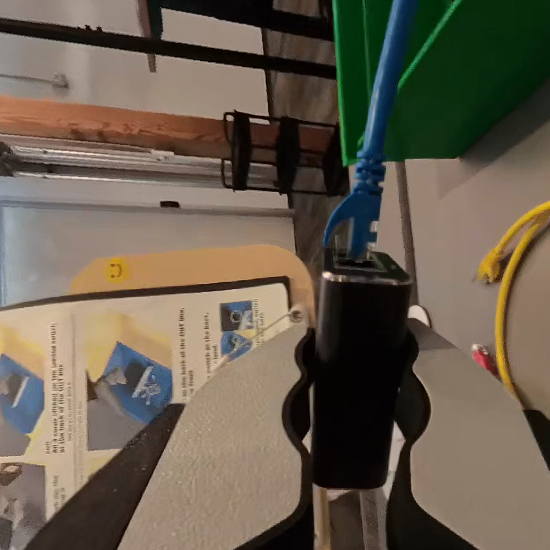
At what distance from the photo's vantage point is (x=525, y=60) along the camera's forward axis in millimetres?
270

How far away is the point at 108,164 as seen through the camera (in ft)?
16.00

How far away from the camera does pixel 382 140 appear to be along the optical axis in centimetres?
11.7

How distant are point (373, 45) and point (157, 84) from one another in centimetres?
536.8

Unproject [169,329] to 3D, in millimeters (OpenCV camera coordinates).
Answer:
(-91, 57, 438)

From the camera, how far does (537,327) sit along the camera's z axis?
0.28 metres

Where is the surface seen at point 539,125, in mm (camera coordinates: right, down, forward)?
(181, -98, 299)

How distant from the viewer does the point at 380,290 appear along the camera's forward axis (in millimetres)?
103

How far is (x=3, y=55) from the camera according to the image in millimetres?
5229

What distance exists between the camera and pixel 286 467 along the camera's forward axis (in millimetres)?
75

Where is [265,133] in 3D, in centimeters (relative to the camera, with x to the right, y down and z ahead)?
(-0.6, -80.5, 299.6)

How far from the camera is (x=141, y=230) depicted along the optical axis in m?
4.36

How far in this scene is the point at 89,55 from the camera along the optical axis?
536.7 centimetres
